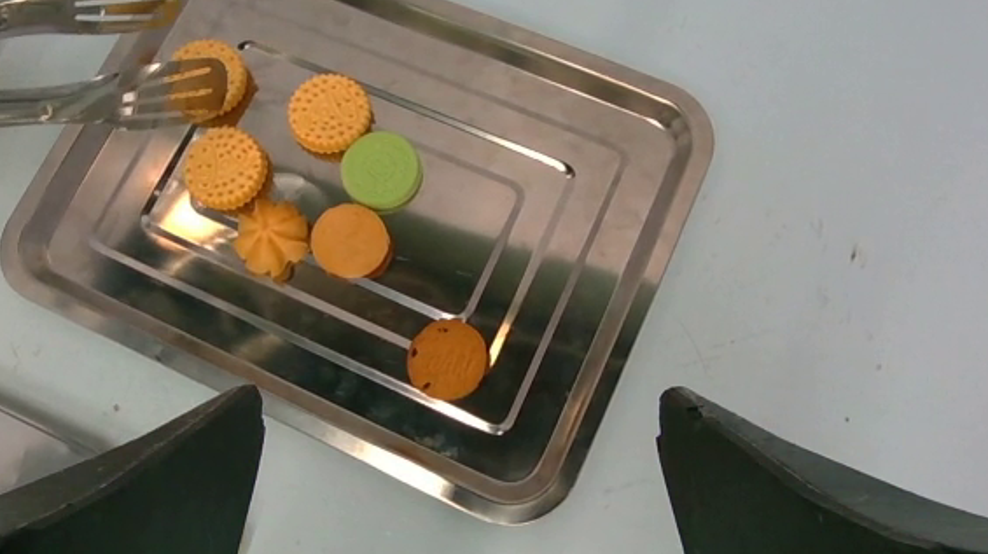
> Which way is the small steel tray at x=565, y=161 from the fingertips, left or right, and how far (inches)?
2 inches right
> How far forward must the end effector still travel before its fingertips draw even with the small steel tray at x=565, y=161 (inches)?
9 inches
